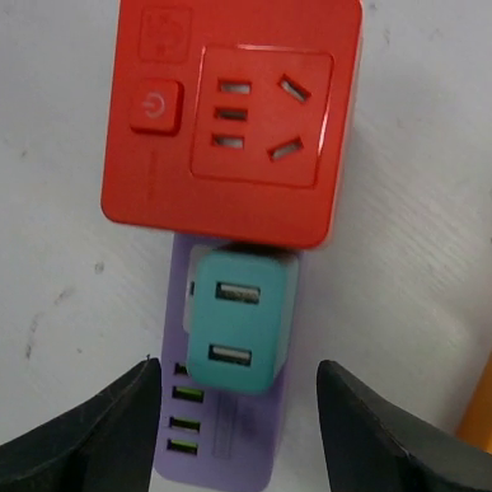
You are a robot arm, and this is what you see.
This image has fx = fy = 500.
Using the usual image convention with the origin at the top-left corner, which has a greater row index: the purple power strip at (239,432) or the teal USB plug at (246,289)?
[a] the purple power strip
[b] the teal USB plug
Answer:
[a]
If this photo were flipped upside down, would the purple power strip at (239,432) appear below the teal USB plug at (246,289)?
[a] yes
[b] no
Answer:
[b]
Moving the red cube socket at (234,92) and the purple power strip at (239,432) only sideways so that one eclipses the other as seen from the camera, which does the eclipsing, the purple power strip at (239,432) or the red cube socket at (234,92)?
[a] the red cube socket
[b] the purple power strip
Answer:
[a]
